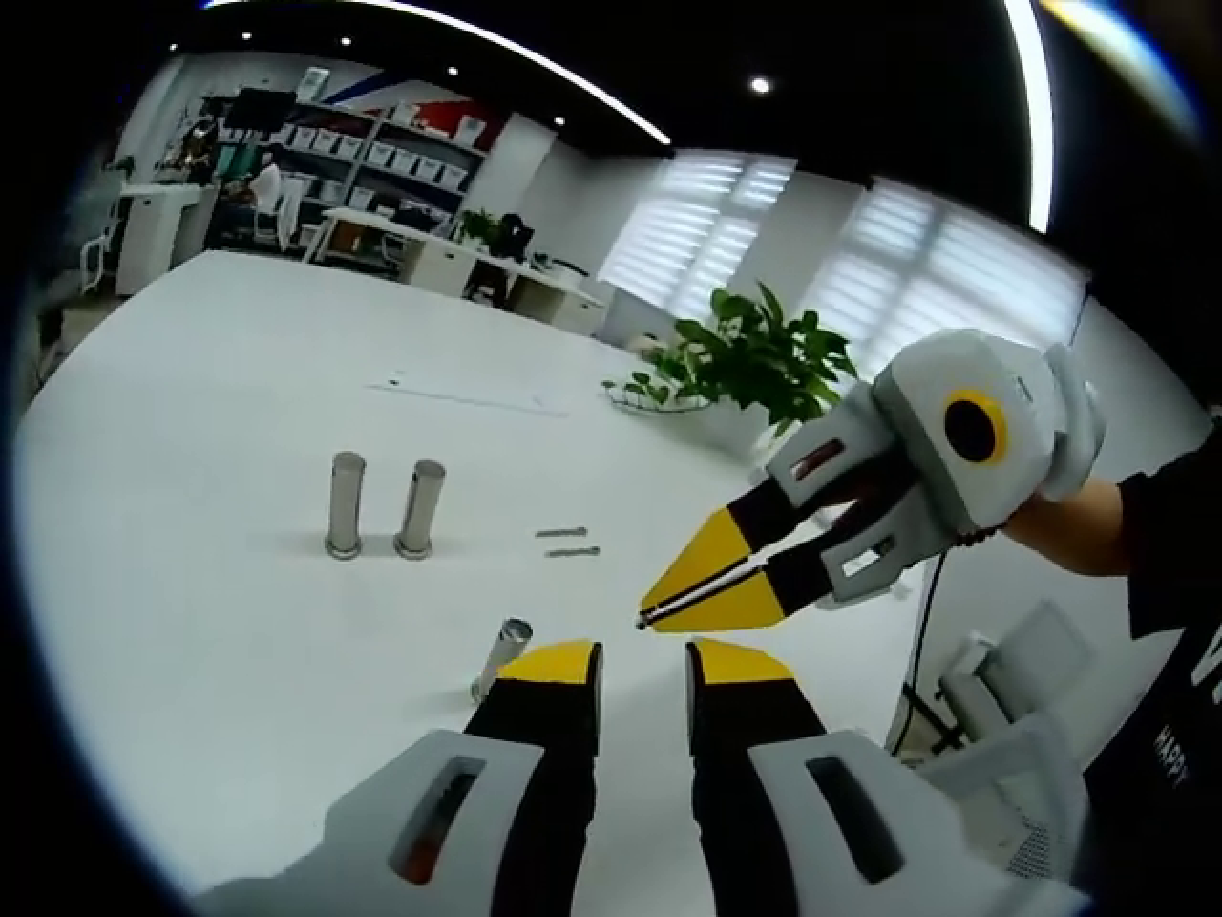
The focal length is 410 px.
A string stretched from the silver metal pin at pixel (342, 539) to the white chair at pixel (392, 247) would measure 167.2 in.
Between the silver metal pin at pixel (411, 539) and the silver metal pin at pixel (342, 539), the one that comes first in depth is the silver metal pin at pixel (342, 539).
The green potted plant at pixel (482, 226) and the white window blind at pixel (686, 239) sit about 73.4 in from each other.
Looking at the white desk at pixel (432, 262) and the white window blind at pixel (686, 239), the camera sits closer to the white desk.
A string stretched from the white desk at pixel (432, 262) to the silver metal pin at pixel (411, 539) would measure 107.0 in.
